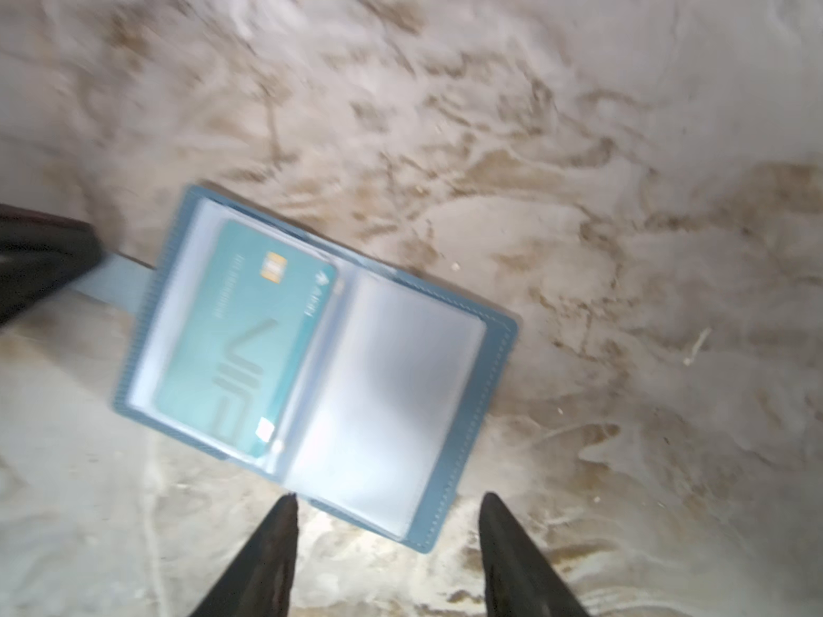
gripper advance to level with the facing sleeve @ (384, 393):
0.06 m
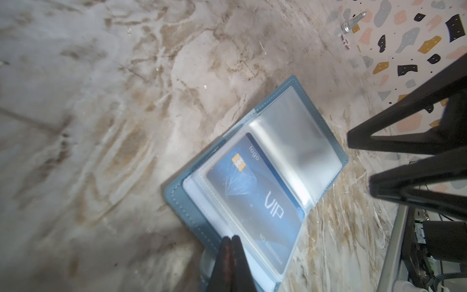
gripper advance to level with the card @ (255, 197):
0.03 m
